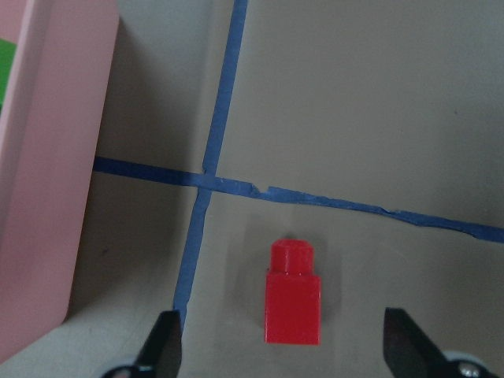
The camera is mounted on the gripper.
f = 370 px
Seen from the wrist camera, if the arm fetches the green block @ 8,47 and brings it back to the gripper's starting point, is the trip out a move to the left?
yes
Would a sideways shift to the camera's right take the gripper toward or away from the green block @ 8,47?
away from
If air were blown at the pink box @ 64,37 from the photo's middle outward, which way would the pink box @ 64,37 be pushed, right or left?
left
